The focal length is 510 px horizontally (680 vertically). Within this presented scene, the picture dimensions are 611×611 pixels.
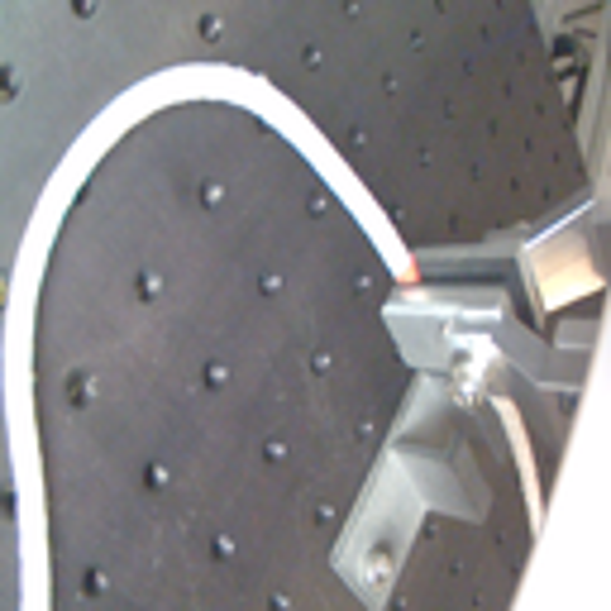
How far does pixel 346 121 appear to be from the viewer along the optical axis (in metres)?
0.156

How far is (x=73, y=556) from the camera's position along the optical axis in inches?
4.09

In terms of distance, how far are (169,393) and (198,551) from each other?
3.2 cm

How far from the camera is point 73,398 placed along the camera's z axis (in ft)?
0.357

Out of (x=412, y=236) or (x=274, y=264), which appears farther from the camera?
(x=412, y=236)

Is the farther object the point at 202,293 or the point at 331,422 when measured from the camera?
the point at 331,422

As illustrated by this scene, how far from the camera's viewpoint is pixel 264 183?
0.137 meters

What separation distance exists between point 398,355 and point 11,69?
0.131 m

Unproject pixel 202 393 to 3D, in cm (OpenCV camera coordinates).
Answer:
(-2.5, 1.6, 12.5)

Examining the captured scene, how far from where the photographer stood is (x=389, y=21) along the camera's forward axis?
0.170 metres

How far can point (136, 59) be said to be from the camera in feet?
0.376

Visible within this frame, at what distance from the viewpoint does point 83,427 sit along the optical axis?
107mm

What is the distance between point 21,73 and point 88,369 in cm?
5.3

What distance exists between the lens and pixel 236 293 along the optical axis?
0.431 feet

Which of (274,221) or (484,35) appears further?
(484,35)

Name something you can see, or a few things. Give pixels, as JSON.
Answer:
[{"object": "white cord", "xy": [212, 83]}]

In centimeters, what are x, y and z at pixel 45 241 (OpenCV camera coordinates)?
(-5.5, -1.1, 9.9)

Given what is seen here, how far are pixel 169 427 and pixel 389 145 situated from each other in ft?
0.331
